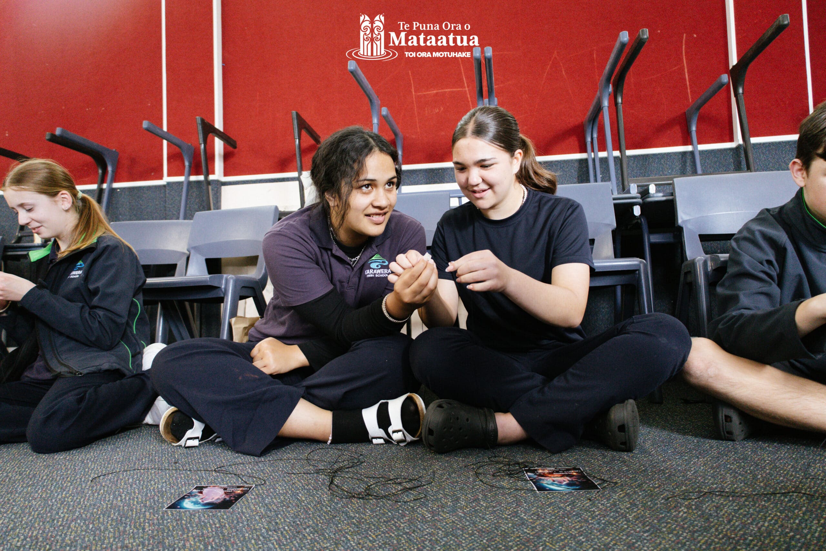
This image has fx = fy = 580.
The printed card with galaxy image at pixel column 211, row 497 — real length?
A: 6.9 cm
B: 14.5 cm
B
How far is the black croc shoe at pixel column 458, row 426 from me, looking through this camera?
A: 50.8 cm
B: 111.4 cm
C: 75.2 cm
B
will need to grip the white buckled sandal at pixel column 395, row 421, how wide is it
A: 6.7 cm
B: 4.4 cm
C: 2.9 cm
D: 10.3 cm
D
